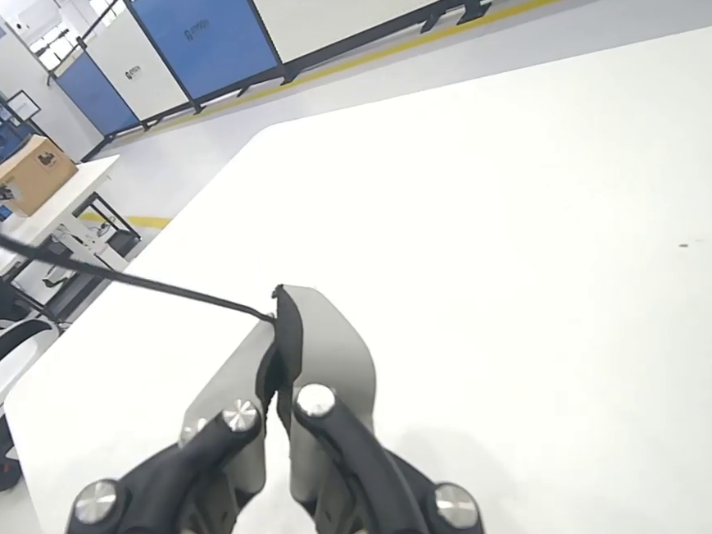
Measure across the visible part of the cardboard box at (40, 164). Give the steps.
Real size ≈ 27.7 cm
Edges: (12, 192), (58, 148)
Apparent size = sqrt((58 - 12)^2 + (192 - 148)^2) = 64 px
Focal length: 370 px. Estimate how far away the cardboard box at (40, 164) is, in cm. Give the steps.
Distance = focal length * real size / apparent size = 370 * 27.7 / 64 = 160.1 cm
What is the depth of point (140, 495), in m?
0.069
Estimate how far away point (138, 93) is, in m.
3.623
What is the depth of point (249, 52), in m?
2.750
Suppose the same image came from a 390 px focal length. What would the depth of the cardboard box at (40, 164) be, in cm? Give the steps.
Distance = focal length * real size / apparent size = 390 * 27.7 / 64 = 168.8 cm
